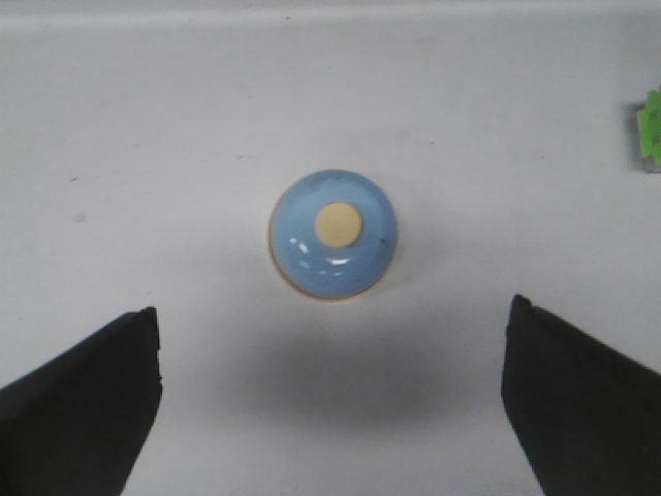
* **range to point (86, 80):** 26.0 cm
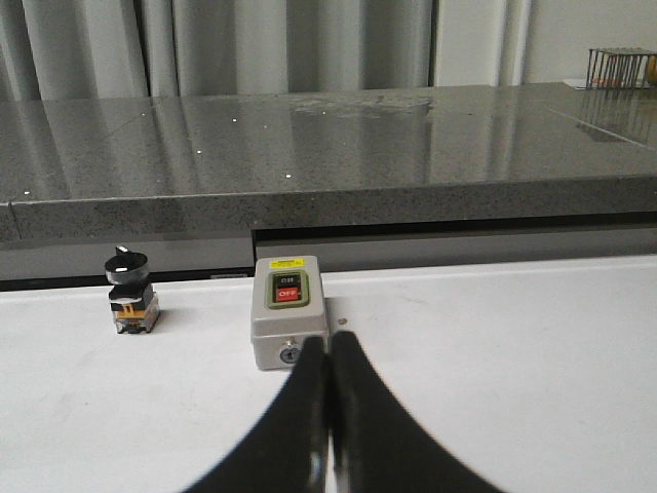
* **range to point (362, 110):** 87.4 cm
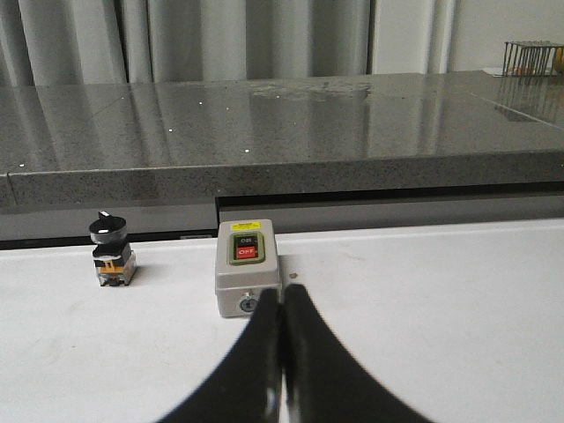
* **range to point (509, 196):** 55.4 cm
